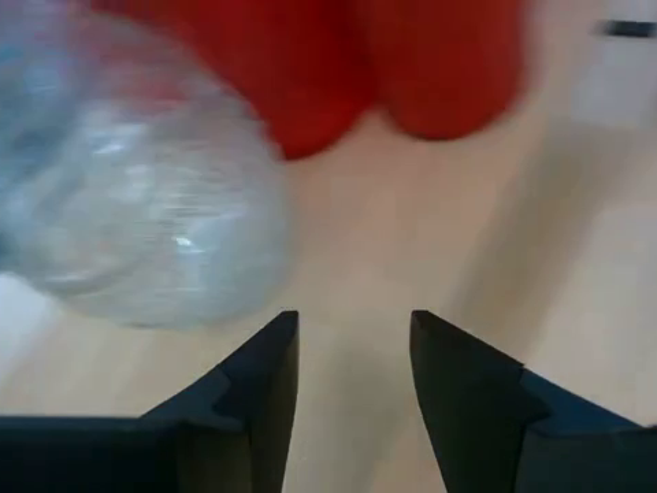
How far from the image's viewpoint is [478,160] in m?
0.299

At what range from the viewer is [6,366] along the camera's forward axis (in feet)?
0.579

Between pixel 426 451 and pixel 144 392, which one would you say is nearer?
pixel 144 392

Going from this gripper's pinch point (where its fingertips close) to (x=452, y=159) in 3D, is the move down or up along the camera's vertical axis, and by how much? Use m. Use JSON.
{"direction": "up", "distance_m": 0.080}

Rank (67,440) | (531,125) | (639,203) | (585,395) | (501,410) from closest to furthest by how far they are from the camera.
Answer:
(67,440), (501,410), (585,395), (639,203), (531,125)

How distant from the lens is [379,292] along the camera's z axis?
288 millimetres

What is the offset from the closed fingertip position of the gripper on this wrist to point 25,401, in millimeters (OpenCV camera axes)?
(-124, 40, 56)

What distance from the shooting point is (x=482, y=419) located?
71mm

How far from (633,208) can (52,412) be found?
0.300 m

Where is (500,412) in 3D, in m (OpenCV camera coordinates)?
(0.025, 0.024, 0.065)

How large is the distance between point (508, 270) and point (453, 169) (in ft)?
0.263

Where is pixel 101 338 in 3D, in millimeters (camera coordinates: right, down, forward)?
(-86, 35, 164)

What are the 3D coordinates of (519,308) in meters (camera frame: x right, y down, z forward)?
(0.108, 0.035, 0.253)

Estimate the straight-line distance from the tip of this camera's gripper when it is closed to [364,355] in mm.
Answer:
173

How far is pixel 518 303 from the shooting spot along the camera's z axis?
254 mm

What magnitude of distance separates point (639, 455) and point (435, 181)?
27.4cm

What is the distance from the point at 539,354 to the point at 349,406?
111 millimetres

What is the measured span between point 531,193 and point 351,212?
0.385 feet

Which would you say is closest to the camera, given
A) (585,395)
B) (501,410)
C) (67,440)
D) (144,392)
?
(67,440)

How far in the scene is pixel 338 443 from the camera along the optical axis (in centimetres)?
26.0

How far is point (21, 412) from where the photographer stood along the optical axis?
0.163 meters

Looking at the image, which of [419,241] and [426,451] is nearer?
[426,451]

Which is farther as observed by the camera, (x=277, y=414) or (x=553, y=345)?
(x=553, y=345)

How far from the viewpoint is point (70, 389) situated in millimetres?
160

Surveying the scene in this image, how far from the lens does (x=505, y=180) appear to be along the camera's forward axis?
0.941 ft

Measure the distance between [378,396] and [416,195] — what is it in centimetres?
13.5

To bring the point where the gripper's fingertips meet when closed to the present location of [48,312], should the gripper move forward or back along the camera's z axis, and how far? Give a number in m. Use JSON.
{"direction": "forward", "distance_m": 0.070}
